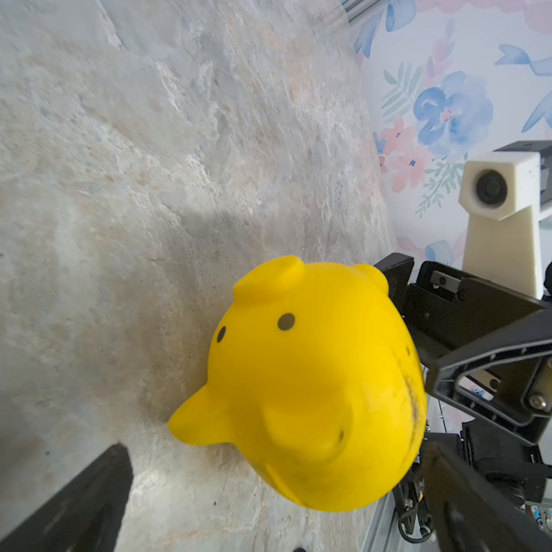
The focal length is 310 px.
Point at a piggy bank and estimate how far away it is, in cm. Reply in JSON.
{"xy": [311, 393], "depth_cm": 10.7}
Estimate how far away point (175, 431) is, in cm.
12.6
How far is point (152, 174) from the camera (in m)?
0.162
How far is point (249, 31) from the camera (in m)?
0.276
